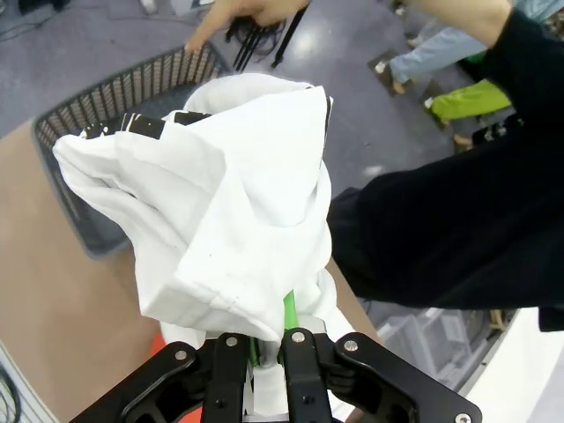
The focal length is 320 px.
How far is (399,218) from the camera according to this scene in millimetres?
586

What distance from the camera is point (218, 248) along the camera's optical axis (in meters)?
0.095

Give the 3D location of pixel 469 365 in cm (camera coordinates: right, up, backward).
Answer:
(137.2, -106.1, -190.0)

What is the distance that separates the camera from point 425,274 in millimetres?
554

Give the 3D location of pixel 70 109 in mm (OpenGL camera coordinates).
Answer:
(-303, 158, -370)

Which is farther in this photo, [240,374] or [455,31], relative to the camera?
[455,31]

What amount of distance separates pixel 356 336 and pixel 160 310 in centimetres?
7.3

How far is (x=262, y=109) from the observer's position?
11.4 centimetres

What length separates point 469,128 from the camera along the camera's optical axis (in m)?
2.262

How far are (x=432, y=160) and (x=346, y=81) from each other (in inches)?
31.30

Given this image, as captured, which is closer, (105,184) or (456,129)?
(105,184)

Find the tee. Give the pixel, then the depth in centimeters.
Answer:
(239, 211), 9.8 centimeters

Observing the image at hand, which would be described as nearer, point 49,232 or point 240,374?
point 240,374

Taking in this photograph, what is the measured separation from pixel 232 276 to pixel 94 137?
13.7 cm

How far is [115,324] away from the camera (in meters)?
0.450

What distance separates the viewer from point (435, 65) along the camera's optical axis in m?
1.594

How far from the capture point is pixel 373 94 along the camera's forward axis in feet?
6.204

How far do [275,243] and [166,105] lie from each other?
20.09 inches
